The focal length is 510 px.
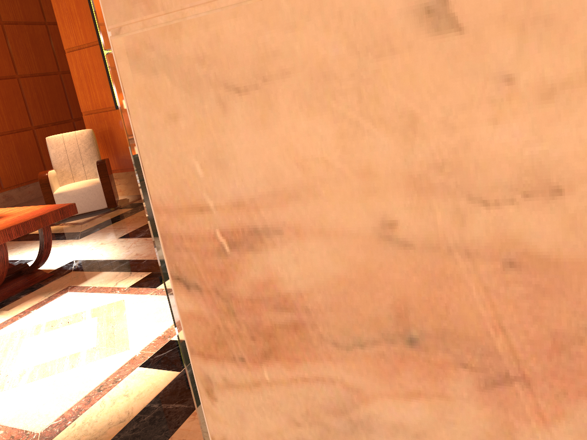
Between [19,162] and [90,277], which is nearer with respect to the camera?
[90,277]

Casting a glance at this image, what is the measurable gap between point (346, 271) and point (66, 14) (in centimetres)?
704

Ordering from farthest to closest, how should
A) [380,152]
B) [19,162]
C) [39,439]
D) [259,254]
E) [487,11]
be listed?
1. [19,162]
2. [39,439]
3. [259,254]
4. [380,152]
5. [487,11]

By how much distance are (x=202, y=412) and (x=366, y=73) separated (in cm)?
25

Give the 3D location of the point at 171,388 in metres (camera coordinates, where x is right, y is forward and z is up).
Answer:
(-0.51, 2.11, -0.78)

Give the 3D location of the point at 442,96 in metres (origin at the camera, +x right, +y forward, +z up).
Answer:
(0.06, 0.21, 0.04)

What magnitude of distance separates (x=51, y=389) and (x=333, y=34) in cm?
250

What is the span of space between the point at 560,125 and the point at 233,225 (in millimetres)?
163

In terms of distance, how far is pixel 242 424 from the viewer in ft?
1.04

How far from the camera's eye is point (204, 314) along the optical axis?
1.00ft

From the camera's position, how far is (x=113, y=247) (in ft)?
14.4

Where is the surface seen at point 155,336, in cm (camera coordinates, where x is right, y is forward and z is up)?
(-71, 261, -70)

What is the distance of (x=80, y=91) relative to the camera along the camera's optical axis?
6.54 meters

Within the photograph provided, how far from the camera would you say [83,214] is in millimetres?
6050

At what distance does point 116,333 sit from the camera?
2715 millimetres

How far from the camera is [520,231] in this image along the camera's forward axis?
21 cm

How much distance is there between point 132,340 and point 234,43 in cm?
262

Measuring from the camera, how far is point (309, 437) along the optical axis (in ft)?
0.98

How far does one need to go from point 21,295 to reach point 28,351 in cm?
104

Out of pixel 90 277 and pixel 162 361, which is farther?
pixel 90 277

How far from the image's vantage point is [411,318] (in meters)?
0.25

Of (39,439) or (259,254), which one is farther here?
(39,439)

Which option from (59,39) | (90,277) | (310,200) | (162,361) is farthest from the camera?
(59,39)
